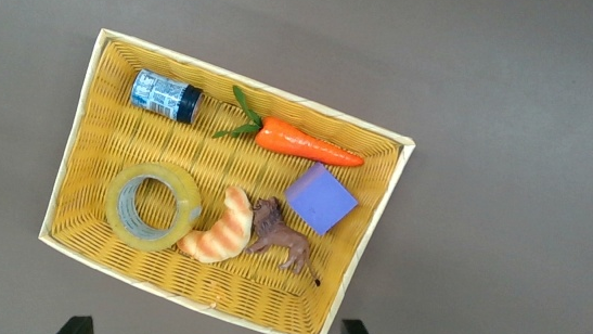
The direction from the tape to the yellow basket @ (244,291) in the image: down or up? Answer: Down
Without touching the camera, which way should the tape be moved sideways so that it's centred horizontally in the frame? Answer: Right
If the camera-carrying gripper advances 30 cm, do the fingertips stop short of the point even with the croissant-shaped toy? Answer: Yep
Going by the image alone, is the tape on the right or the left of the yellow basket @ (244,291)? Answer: Left
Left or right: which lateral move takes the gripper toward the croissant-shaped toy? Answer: Left
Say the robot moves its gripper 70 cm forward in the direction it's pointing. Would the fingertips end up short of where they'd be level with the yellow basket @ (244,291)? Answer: Nope
